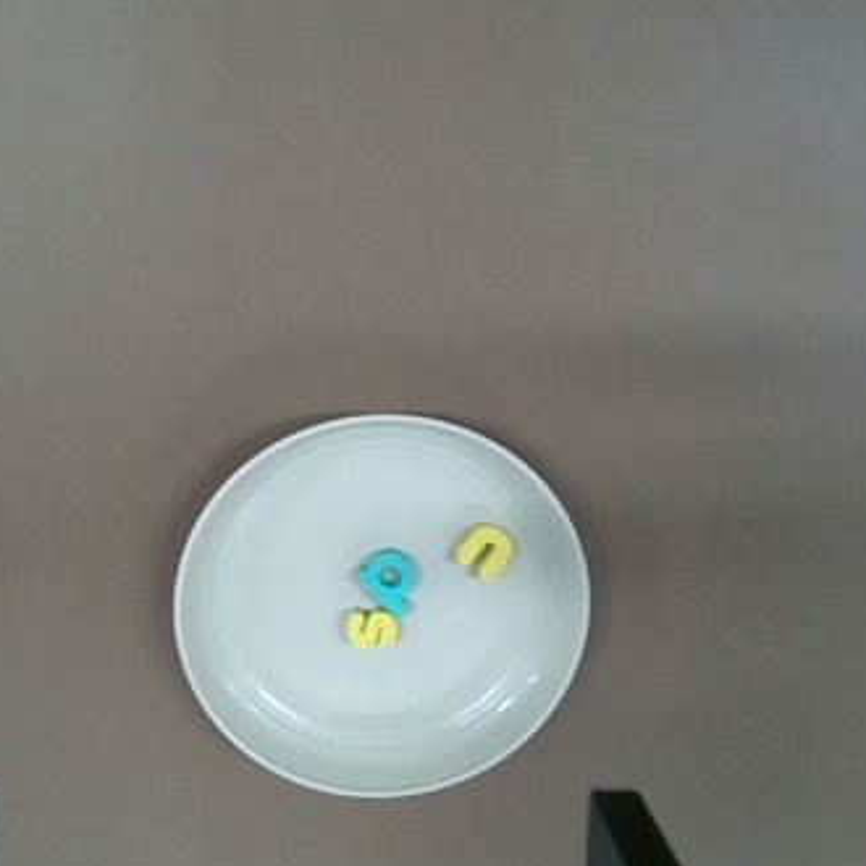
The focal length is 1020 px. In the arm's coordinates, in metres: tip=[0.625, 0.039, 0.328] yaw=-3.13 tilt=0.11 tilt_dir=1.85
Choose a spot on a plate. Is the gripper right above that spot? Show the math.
Plate: pixel (339, 528)
Where the gripper would land: (314, 413)
Gap right in the picture ~ 0.011 m
Gap up in the picture ~ -0.058 m
Picture right, in the arm's axes = (cos(yaw), sin(yaw)) = (cos(-3.13), sin(-3.13)) = (-1.000, -0.012)
Picture up, in the arm's axes = (-sin(yaw), cos(yaw)) = (0.012, -1.000)
Move = gap right * picture right + gap up * picture up = 0.011 * (-1.000, -0.012) + (-0.058) * (0.012, -1.000) = (-0.012, 0.058) m
Target = tip + move = (0.625, 0.039) + (-0.012, 0.058) = (0.613, 0.097) m
Distance to move = sqrt((-0.012)**2 + 0.058**2) = 0.059 m
Lined up (within 0.02 m)? 0.059 >= 0.02, so no
